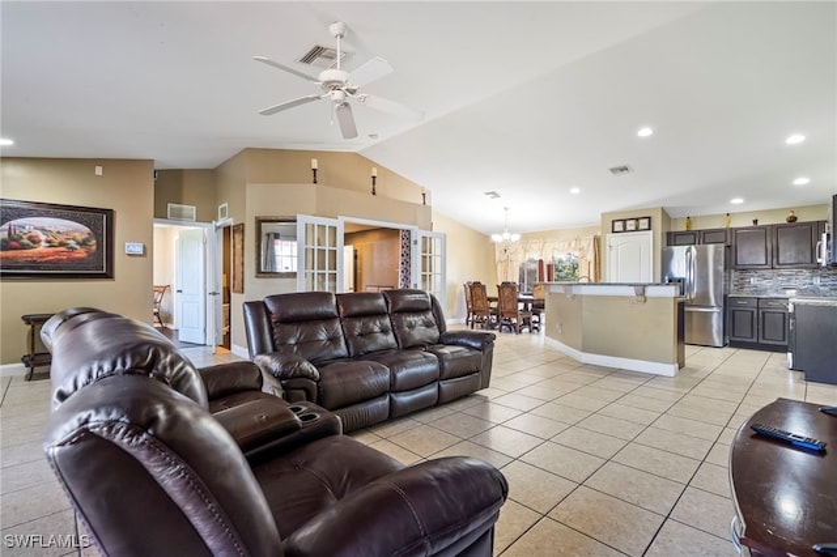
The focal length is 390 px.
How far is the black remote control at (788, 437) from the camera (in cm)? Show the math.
Edges: (750, 426), (826, 450)
Actual size across the view ≈ 27.4 cm
Size in the image = √((826 − 750)² + (450 − 426)²) = 80 px
Depth = focal length × actual size / size in the image = 390 × 27.4 / 80 = 133.6 cm
